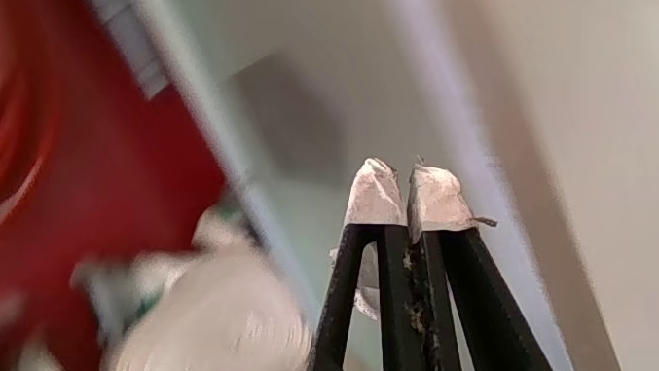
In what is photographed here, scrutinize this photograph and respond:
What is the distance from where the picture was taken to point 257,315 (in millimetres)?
783

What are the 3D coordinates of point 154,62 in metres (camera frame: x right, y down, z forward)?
(-0.209, -0.146, 0.763)

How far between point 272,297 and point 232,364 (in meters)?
0.10

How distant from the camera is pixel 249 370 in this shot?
772mm

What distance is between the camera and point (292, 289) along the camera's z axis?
2.592 ft

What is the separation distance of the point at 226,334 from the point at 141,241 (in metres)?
0.17

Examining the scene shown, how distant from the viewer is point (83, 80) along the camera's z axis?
30.17 inches

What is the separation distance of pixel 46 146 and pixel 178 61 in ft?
0.61

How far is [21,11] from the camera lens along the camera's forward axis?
66.7cm

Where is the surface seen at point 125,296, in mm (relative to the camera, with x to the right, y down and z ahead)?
(-235, 129, 724)

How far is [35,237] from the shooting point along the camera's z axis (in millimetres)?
744

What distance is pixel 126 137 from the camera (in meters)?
0.80

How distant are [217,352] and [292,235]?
18.0 centimetres

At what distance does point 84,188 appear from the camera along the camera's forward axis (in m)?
0.77

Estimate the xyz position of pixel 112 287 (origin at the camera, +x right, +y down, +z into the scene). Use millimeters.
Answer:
(-246, 117, 715)

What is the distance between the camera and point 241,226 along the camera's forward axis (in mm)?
811

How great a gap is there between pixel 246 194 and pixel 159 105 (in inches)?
7.32
